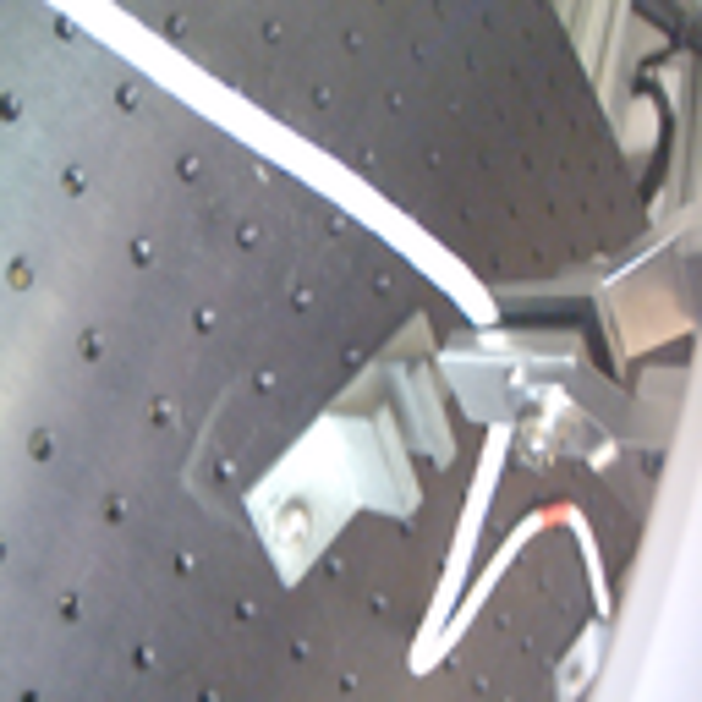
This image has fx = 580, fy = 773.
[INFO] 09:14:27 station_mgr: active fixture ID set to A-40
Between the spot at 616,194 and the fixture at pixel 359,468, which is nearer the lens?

fixture at pixel 359,468

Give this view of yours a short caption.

A white cable runs past metal brackets over a dark perforated board.

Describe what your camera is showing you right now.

I see a dark perforated board with a silvery metal bracket mounted on it. A white cable runs from the upper left to a metal piece on the right, then bends back in a sharp loop below it. The picture is a bit blurry, and a pale, curved shape fills the lower right edge.

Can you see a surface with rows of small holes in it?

Yes, a dark surface dotted with rows of small holes fills much of the view.

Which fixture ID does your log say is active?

A-40

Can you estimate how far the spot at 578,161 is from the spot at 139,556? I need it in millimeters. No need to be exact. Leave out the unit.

272

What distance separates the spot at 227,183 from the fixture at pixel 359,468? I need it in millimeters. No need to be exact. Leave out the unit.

82

